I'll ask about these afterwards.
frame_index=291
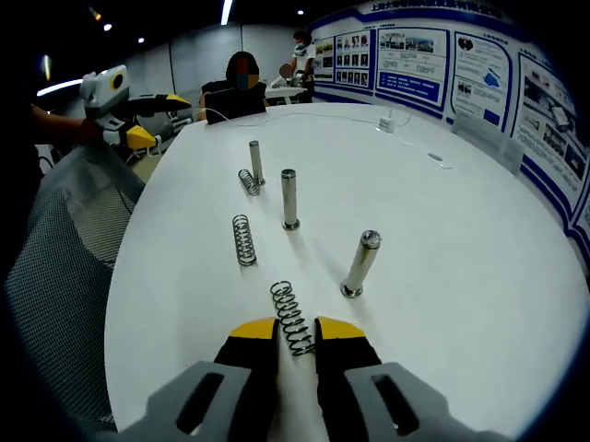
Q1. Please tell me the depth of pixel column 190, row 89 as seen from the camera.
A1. Approximately 300.9 centimeters.

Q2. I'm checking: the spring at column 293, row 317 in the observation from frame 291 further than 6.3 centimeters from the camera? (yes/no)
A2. Yes.

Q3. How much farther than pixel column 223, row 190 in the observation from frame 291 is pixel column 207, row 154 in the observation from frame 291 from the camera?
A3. Approximately 10.7 centimeters.

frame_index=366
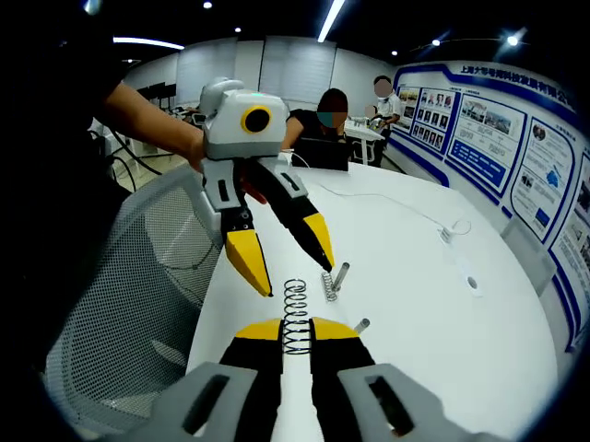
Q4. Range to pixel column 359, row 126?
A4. Approximately 237.7 centimeters.

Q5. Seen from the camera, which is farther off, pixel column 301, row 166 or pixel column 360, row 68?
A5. Pixel column 360, row 68.

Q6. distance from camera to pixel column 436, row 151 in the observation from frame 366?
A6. Approximately 230.6 centimeters.

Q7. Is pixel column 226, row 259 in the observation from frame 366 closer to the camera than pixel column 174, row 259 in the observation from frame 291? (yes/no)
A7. No.

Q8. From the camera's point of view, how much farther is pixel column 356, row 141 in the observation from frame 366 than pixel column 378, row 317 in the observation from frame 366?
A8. Approximately 191.1 centimeters.

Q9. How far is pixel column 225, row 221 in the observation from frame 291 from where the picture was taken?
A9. Approximately 19.7 centimeters.

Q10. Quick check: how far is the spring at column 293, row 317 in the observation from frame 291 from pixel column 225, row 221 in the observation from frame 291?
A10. Approximately 12.5 centimeters.

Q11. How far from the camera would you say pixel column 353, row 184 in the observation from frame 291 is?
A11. Approximately 24.4 centimeters.

